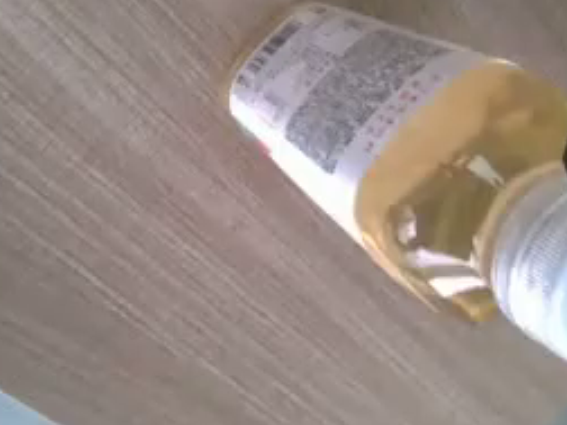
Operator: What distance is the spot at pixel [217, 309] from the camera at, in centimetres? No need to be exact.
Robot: ~31 centimetres.
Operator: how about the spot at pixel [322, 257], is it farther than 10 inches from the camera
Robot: Yes.
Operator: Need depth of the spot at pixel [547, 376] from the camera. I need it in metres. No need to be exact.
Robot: ~0.41 metres.
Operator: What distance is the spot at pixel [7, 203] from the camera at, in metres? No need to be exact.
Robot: ~0.26 metres.
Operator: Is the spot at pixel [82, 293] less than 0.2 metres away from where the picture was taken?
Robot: No.
